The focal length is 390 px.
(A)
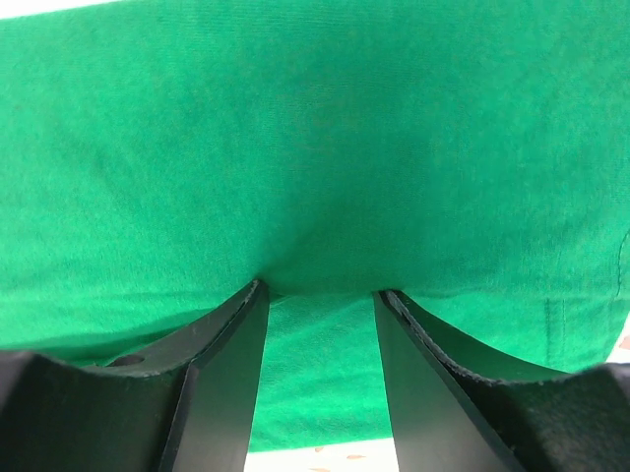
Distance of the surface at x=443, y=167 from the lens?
4.6 inches.

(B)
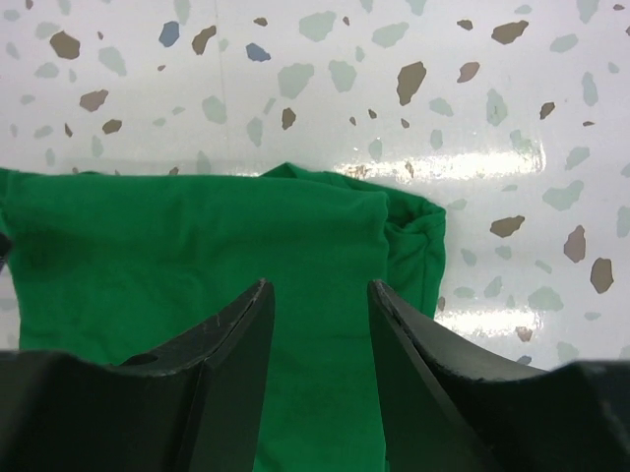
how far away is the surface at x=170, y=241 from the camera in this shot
8.3 inches.

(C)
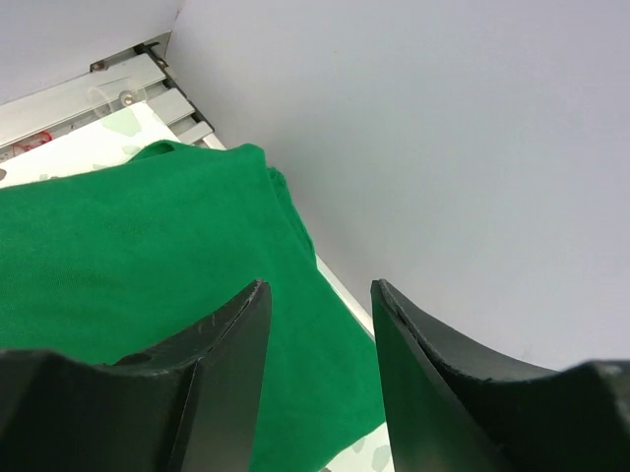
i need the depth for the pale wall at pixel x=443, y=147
8.4 inches.

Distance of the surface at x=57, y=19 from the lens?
8.1 inches.

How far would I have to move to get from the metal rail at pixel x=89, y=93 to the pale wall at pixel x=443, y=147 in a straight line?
8.5 inches.

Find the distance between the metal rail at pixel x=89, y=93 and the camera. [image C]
9.3 inches.

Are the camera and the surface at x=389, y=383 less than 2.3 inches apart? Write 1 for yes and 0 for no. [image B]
0

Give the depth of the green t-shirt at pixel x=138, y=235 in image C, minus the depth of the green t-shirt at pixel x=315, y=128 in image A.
3.3 inches.

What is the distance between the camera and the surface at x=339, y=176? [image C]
10.4 inches.

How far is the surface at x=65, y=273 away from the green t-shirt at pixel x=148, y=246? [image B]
2.4 inches.

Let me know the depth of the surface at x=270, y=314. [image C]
5.7 inches.

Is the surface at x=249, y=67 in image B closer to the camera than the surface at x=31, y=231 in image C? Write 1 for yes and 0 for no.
0

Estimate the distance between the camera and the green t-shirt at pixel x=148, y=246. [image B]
8.4 inches.

